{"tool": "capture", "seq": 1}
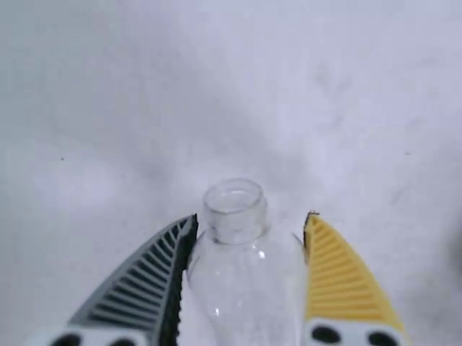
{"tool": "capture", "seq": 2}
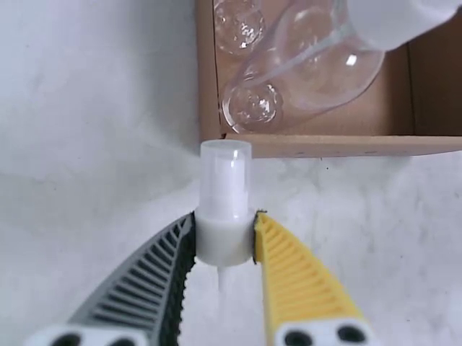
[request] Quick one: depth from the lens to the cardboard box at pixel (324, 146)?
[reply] 0.164 m
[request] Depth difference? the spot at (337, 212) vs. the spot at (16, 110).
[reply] 0.037 m
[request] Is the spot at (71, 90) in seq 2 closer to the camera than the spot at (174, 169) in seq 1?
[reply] No
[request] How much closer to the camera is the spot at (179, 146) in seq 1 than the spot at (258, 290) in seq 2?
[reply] 0.052 m
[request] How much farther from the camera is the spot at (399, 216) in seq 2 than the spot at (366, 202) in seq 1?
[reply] 0.073 m
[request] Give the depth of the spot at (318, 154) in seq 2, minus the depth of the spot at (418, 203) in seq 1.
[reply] 0.044 m
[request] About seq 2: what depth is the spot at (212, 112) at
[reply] 0.167 m
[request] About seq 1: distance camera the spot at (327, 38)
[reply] 0.137 m
